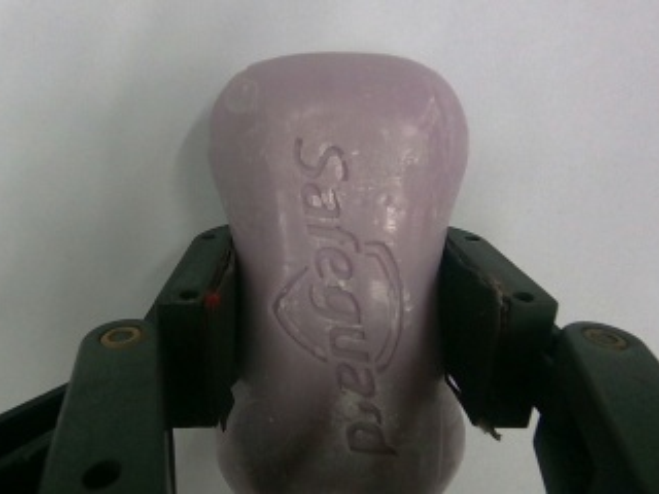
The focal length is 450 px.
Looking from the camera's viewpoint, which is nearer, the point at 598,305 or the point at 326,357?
the point at 326,357

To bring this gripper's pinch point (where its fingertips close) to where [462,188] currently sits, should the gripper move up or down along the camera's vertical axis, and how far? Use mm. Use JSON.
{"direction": "up", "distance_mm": 22}

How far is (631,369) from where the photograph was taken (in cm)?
6.4

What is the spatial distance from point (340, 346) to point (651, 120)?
0.096 meters

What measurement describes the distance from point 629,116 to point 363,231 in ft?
0.265

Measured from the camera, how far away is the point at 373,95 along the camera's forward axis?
0.255 ft

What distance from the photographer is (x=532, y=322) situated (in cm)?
7.2

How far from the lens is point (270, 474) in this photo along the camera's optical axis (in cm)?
8.0

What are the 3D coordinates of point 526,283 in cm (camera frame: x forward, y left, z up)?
(7.7, -3.3, -0.6)

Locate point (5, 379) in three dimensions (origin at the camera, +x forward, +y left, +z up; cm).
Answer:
(10.6, 8.2, -3.3)

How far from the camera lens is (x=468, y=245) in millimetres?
89

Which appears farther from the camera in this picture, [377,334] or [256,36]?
[256,36]

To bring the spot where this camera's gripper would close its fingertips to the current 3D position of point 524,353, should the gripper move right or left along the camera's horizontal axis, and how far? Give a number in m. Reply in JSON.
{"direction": "right", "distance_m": 0.030}

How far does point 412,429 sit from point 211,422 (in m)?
0.035

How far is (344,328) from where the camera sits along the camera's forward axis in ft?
0.252

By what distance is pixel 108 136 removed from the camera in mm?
103

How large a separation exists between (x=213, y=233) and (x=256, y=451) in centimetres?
4.9

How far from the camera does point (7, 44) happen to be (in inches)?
3.92

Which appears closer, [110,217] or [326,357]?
[326,357]

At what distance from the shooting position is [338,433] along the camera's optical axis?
0.077 m

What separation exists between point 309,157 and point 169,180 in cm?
4.6

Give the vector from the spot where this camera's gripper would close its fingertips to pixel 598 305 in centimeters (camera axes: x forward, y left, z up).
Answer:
(0.2, -6.6, -0.7)

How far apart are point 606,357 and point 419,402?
3.0 centimetres

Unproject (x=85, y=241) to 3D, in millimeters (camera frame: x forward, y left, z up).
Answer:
(105, 60, 1)

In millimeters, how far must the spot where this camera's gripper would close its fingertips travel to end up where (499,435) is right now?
58
